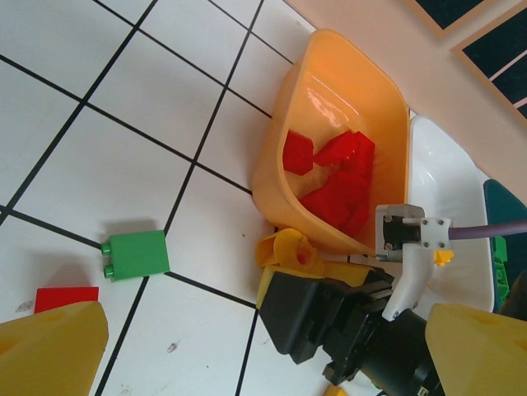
Is the green lego at [136, 255] less than 40 centimeters away from the gripper tips or not?
Options: No | Yes
Yes
